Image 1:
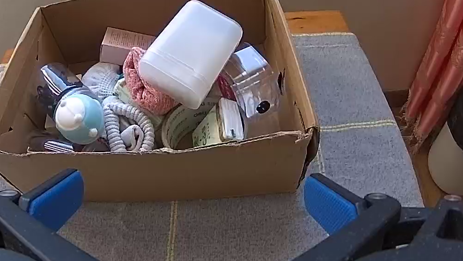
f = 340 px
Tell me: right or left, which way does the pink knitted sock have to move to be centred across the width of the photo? right
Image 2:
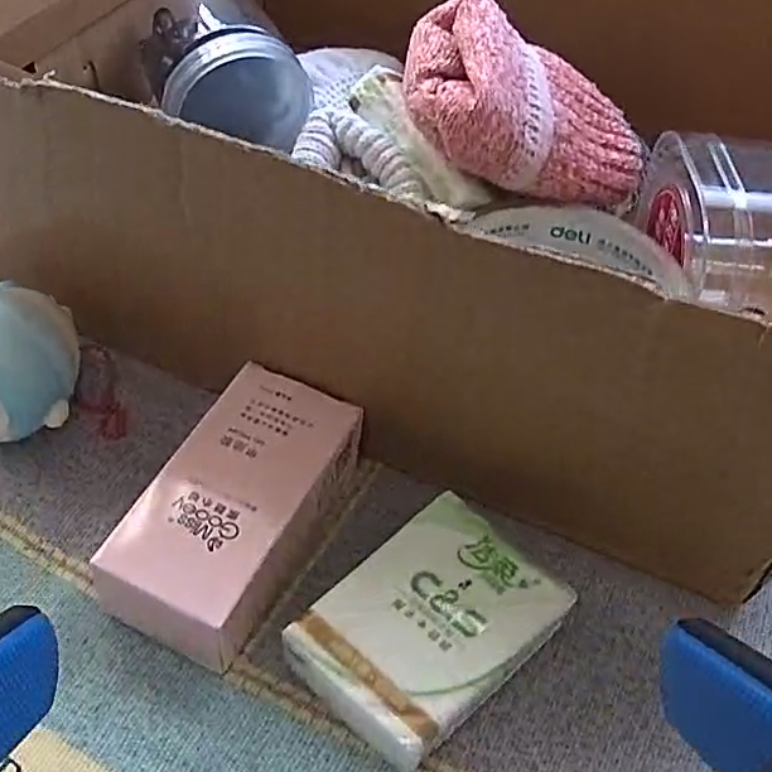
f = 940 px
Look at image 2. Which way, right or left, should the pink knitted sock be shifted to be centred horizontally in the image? left
